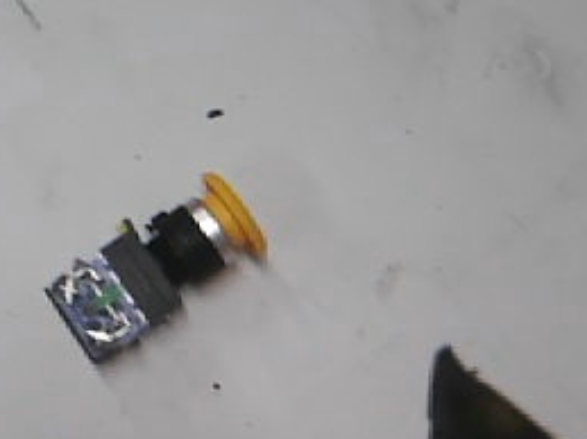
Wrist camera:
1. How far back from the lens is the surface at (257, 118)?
around 44.0 cm
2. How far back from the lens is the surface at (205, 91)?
around 43.9 cm
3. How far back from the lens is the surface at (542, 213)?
around 44.3 cm
